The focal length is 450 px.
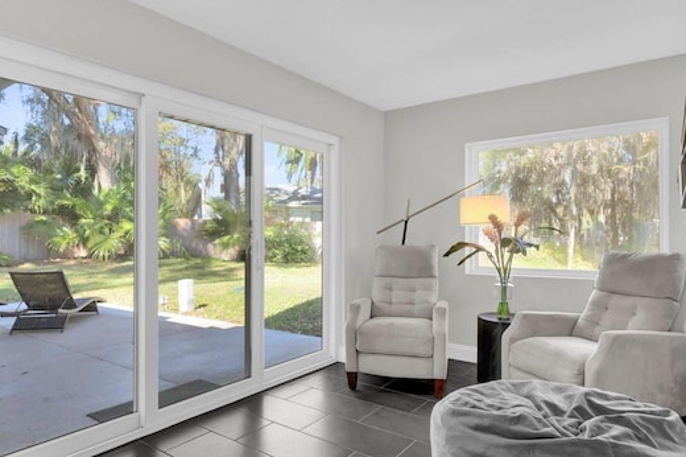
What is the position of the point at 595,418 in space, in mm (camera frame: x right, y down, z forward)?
(830, 622, 1437)

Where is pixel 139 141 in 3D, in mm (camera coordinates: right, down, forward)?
(-1222, -517, 2727)

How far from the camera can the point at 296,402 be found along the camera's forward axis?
125 inches

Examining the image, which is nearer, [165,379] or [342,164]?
[165,379]

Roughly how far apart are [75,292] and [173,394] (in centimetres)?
90

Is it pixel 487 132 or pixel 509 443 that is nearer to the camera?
pixel 509 443

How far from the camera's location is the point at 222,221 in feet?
10.6

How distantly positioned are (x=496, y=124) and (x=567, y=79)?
2.17 feet

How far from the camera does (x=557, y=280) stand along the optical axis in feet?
12.4

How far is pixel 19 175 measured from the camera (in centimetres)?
225

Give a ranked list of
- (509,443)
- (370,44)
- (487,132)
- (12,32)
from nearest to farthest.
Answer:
(509,443)
(12,32)
(370,44)
(487,132)

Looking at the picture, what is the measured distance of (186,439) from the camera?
102 inches

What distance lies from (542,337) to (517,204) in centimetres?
144

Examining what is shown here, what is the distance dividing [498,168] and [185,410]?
3.28 metres

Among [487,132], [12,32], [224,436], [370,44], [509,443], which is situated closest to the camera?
[509,443]

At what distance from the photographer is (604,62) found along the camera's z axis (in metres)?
3.42

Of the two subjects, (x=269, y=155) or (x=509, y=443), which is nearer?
(x=509, y=443)

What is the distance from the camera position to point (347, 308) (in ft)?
13.7

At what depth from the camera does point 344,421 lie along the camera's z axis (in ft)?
9.21

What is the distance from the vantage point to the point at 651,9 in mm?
2628

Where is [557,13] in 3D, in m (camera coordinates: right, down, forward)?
(1.28, -1.27, 2.68)

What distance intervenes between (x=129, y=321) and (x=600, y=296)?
3091 millimetres

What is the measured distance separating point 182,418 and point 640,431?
8.24 ft
